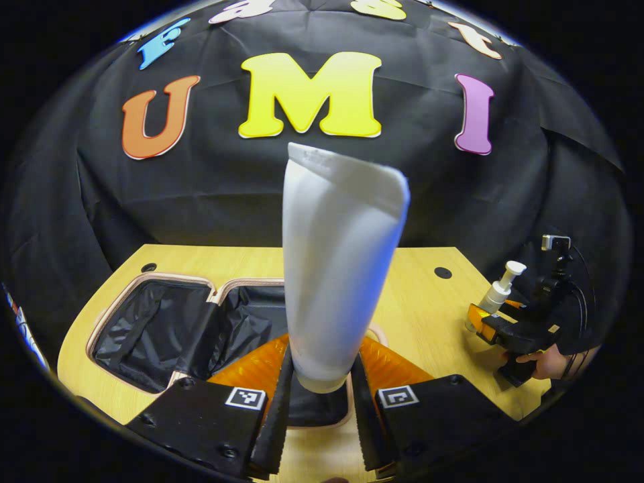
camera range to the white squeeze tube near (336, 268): 6.2 cm
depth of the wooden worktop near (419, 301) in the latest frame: 41.2 cm
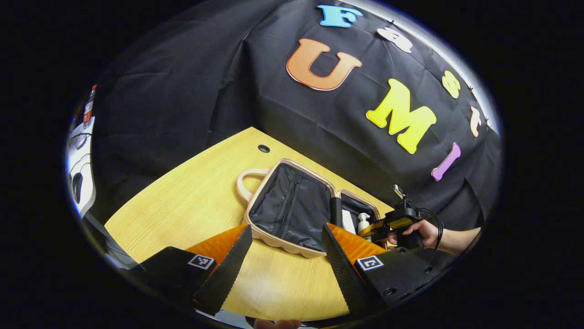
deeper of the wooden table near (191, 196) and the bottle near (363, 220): the bottle
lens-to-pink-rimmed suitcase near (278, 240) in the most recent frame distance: 23.6 cm
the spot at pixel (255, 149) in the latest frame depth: 54.2 cm
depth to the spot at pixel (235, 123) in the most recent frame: 68.0 cm
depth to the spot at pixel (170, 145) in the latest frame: 55.5 cm
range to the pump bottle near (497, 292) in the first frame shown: 26.9 cm
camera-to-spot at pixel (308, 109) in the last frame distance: 57.8 cm
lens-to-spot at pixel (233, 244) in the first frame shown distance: 59.0 cm
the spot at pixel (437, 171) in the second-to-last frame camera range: 48.2 cm
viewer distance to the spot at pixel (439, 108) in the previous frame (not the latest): 38.3 cm
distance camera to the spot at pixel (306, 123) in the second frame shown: 61.6 cm
